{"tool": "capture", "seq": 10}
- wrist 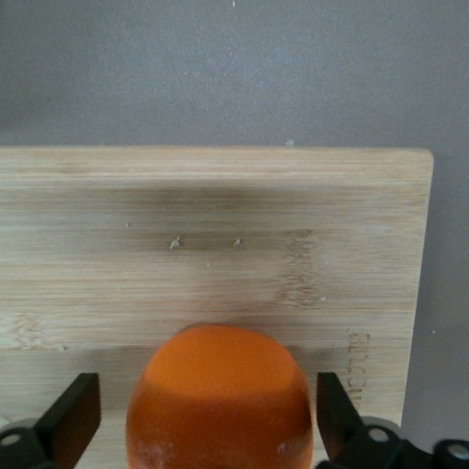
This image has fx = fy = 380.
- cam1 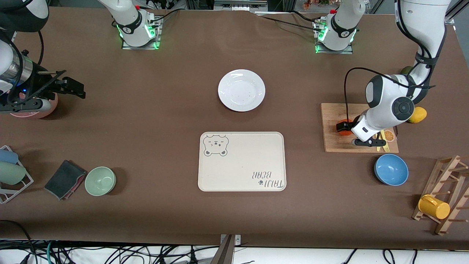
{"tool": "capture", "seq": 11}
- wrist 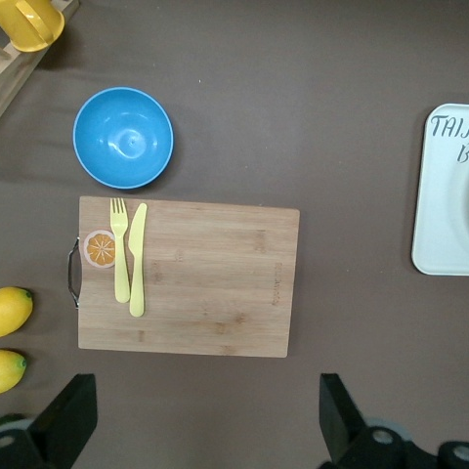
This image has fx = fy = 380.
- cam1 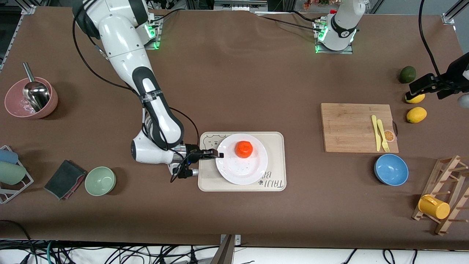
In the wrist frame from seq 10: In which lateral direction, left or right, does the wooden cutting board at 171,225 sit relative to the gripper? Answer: left
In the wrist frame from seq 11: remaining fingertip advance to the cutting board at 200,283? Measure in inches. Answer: 16.5
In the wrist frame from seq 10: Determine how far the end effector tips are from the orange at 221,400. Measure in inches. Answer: 1.5
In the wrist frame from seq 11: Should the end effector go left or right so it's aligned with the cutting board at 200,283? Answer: left
